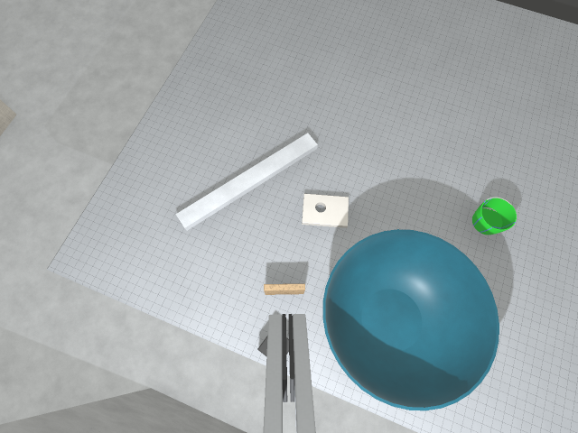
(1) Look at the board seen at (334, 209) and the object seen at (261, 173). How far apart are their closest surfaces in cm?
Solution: 5.0
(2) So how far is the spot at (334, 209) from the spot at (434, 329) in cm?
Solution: 19.9
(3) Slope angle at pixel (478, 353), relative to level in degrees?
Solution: 73
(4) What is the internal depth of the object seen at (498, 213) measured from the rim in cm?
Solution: 2.7
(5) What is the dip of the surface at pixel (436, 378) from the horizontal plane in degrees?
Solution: 58
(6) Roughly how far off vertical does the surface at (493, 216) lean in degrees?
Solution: 89
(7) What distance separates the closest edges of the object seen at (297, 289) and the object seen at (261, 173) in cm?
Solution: 12.8
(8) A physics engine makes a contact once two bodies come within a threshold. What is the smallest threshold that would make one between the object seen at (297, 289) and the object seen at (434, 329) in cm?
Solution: 2.9
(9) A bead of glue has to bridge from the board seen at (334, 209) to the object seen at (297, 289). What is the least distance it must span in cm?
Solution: 8.8
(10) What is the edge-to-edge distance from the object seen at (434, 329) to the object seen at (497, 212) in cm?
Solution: 8.5
